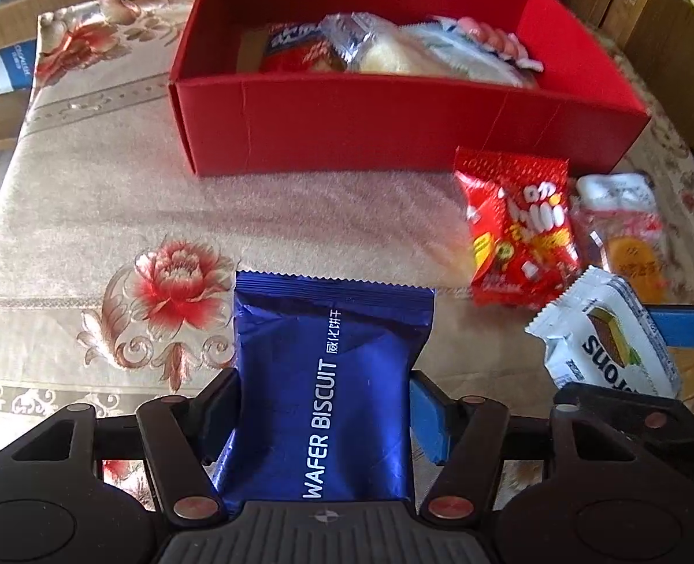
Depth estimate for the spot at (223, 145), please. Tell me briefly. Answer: 21.3 cm or so.
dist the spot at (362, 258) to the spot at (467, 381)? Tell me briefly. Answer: Close to 8.1 cm.
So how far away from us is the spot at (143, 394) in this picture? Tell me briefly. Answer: It's 17.6 cm away.
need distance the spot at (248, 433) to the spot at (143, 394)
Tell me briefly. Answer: 7.5 cm or so.
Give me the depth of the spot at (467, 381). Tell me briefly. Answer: I'd estimate 19.7 cm.
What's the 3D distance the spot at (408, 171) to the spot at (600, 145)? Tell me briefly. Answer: About 13.0 cm.
